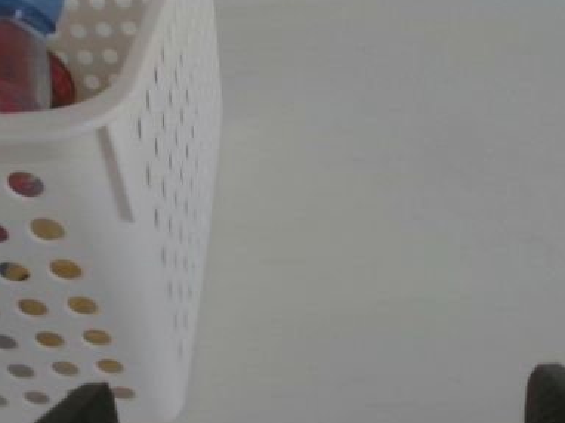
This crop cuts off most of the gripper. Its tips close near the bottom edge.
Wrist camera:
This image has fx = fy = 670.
Work out how far the gripper fingertips are from the dustbin at pixel <166, 147>. Answer in a sentence.
Right now, the dustbin at pixel <166, 147> is 5.5 in from the gripper tips.
